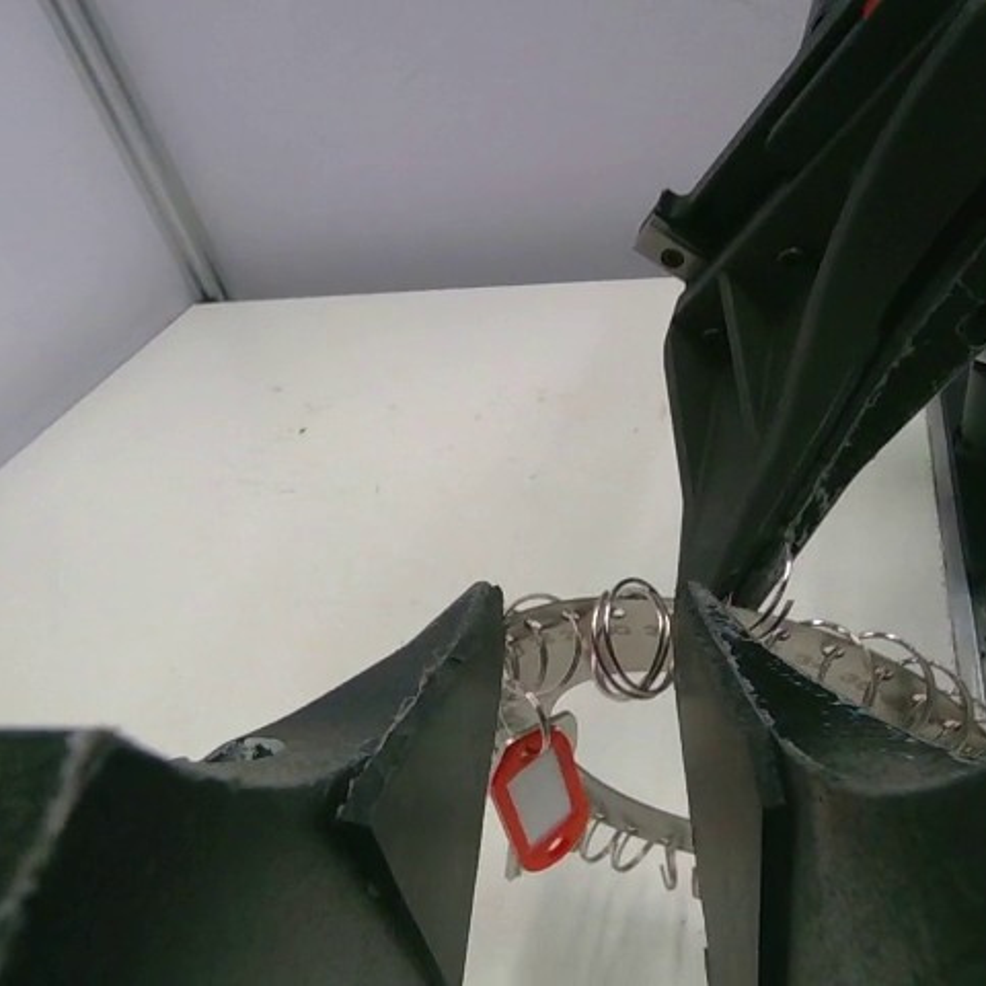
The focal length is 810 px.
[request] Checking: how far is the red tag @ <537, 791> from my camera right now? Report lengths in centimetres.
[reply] ~17.6 cm
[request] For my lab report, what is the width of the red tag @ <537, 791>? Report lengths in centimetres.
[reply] ~2.0 cm
